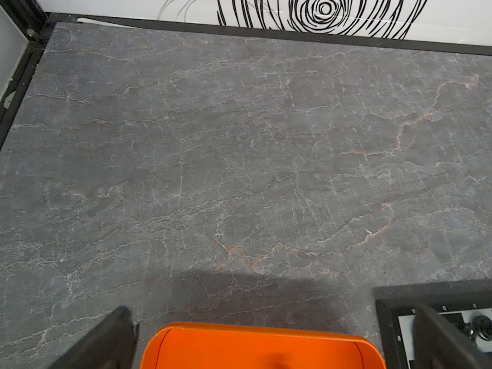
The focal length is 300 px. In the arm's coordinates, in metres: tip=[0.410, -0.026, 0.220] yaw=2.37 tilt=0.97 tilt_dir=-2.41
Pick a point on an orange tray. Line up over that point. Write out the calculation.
Orange tray: pixel (211, 368)
Where the gripper would land: (250, 324)
Offset right in the image ≈ -0.034 m
Offset up in the image ≈ -0.031 m
Image right, in the arm's axes = (cos(yaw), sin(yaw)) = (cos(2.37), sin(2.37)) = (-0.717, 0.697)
Image up, in the arm's axes = (-sin(yaw), cos(yaw)) = (-0.697, -0.717)
Move = offset right · image right + offset up · image up = -0.034 · (-0.717, 0.697) + (-0.031) · (-0.697, -0.717) = (0.046, -0.001) m
New position = tip + move = (0.410, -0.026) + (0.046, -0.001) = (0.456, -0.027) m
Length of the move = √(0.046² + (-0.001)²) = 0.046 m
Lined up before the move (within 0.02 m)? 0.046 ≥ 0.02, so no
